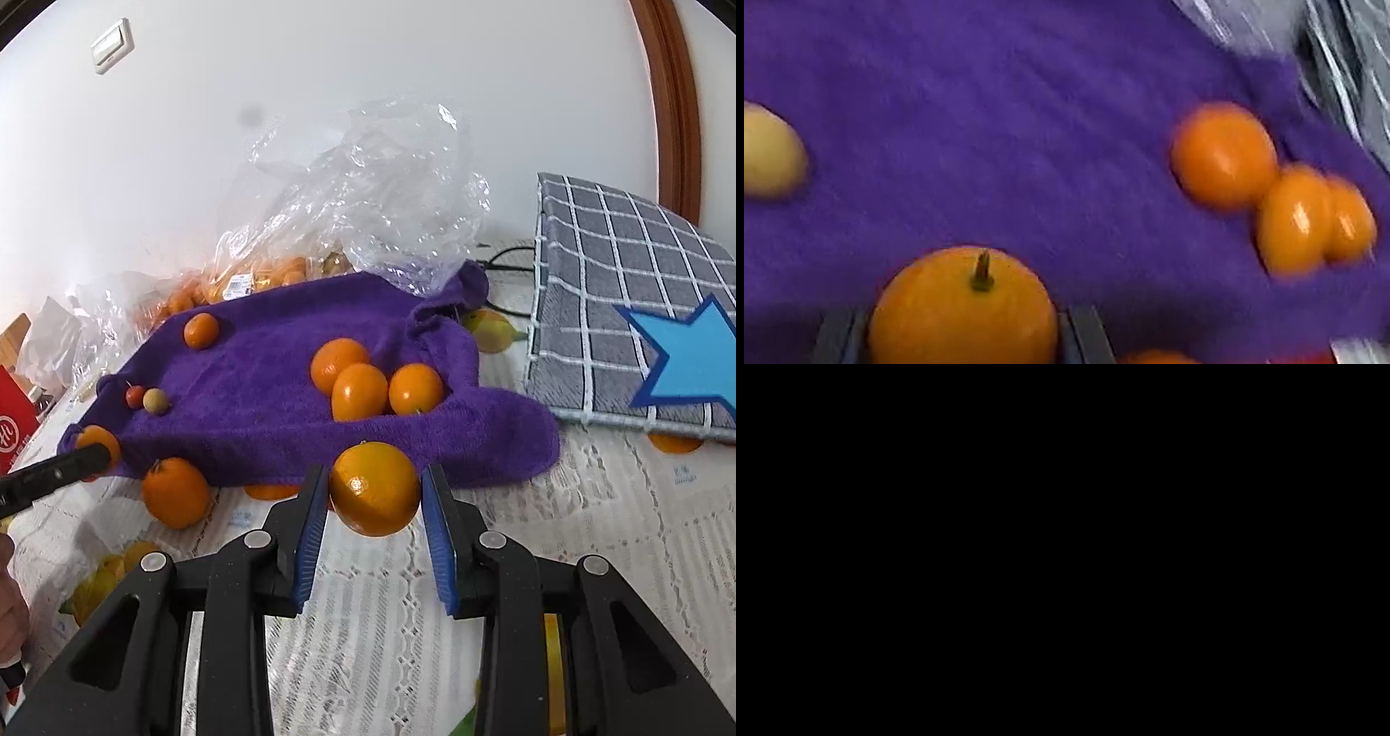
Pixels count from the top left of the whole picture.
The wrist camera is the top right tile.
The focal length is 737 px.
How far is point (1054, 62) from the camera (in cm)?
31.1
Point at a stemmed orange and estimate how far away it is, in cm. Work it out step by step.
Pixel: (961, 340)
Edges: (870, 346), (1055, 346)
Size in pixels = 1055 − 870 = 185 px
Actual size ≈ 2.9 cm
Distance from the camera = focal length × actual size ÷ size in pixels = 737 × 2.9 ÷ 185 = 11.6 cm
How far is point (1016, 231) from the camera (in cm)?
22.3
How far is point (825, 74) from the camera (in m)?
0.245
